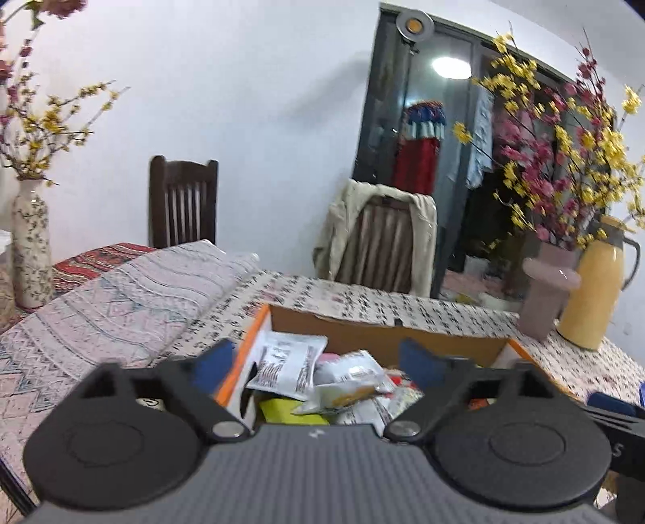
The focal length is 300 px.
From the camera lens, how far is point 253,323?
0.28m

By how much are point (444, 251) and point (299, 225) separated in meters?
1.05

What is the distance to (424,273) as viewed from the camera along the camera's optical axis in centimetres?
134.2

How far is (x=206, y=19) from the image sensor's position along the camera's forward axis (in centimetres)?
71.8

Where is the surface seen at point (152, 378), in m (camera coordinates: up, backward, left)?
(-0.034, -0.078, 0.051)

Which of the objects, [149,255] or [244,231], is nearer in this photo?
[149,255]

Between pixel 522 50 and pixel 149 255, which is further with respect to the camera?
pixel 522 50

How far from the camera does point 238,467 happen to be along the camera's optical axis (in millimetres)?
47

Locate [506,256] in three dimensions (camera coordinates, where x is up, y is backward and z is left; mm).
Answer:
(138, -3199, -2333)

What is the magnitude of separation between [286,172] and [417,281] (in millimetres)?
1012

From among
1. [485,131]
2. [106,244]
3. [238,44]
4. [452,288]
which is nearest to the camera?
[106,244]

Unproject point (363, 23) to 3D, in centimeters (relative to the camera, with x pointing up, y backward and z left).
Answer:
(168.6, -156.4, -31.6)

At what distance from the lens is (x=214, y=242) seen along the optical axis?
115.8cm

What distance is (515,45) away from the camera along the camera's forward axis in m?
1.47

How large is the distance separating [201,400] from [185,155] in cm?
102.2

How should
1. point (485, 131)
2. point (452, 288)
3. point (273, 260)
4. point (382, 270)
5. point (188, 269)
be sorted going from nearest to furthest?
point (188, 269)
point (382, 270)
point (273, 260)
point (485, 131)
point (452, 288)

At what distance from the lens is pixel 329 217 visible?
1369mm

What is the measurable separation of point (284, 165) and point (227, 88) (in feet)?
2.40

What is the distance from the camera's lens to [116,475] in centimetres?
3.6

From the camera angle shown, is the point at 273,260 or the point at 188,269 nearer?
the point at 188,269

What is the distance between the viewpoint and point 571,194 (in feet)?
1.42

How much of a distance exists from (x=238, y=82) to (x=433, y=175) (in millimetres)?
1041

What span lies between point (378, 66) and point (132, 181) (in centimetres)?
179.7
